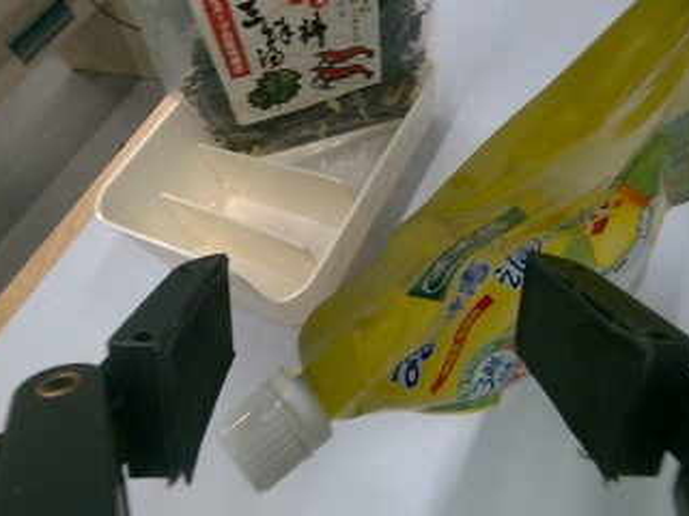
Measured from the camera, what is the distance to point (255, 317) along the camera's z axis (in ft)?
1.050

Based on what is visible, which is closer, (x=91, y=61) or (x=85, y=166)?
(x=85, y=166)

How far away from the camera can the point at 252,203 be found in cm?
36.8

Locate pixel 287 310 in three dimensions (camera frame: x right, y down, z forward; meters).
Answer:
(-0.034, 0.031, 0.273)

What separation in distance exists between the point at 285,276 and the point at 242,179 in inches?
3.21

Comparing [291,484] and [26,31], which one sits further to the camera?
[26,31]

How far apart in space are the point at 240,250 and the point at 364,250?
8.7 cm

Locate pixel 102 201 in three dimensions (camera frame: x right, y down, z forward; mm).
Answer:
(-149, -35, 280)

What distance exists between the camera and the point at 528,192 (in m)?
0.117

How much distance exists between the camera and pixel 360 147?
372mm

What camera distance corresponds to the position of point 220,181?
1.190ft

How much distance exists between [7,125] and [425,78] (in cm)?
194.4

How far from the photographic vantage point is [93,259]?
0.385 metres

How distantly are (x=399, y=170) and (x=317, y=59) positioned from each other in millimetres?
99

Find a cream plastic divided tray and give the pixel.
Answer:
[194,203]

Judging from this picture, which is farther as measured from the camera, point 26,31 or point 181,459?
point 26,31

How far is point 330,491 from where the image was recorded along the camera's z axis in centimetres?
25.1

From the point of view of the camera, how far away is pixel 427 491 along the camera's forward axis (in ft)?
0.791
